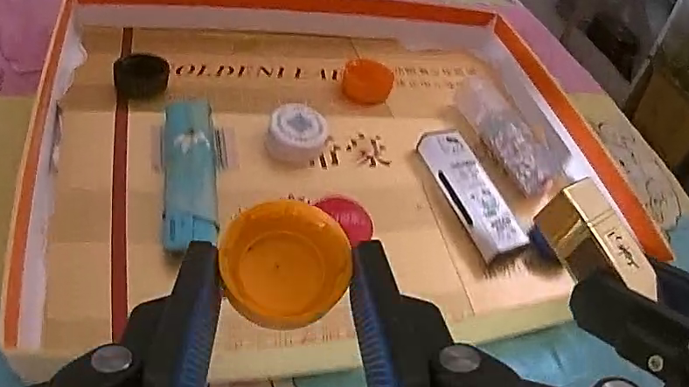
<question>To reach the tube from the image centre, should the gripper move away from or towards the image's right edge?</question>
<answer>Away from</answer>
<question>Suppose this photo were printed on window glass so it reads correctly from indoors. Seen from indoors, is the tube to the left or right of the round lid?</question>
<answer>Left</answer>
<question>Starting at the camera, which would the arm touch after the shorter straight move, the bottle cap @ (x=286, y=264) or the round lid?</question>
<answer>The bottle cap</answer>
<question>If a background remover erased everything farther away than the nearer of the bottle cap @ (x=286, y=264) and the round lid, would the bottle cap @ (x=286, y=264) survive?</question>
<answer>Yes</answer>
